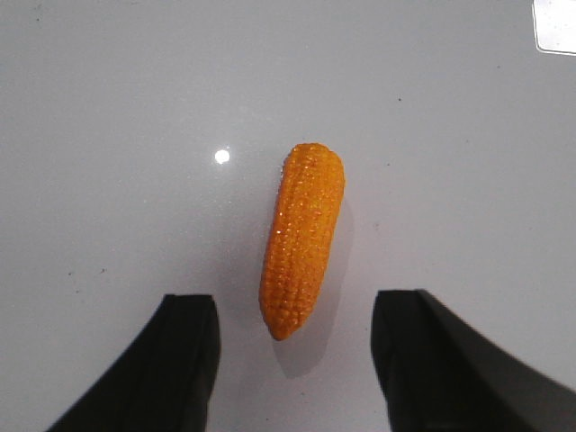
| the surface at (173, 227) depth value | 33.2 centimeters |
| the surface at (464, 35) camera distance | 40.3 centimeters |
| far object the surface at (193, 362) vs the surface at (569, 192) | The surface at (569, 192) |
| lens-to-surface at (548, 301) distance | 30.1 centimeters |
